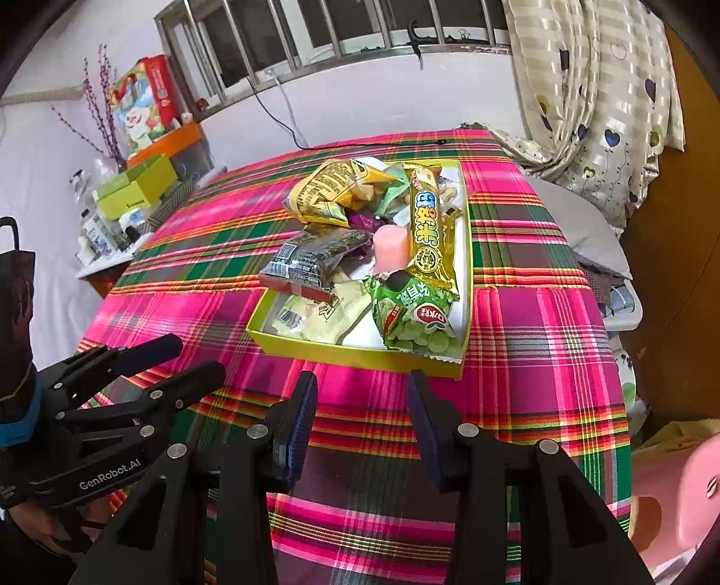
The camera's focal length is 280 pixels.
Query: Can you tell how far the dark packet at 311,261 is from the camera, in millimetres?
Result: 189 mm
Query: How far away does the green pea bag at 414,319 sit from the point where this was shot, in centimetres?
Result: 15.2 cm
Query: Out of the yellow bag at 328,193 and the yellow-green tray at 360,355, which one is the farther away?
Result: The yellow bag
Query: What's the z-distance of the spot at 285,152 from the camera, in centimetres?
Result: 77.7 cm
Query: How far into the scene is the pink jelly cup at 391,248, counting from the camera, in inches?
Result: 7.9 in
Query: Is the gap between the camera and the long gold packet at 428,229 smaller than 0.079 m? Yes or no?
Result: No
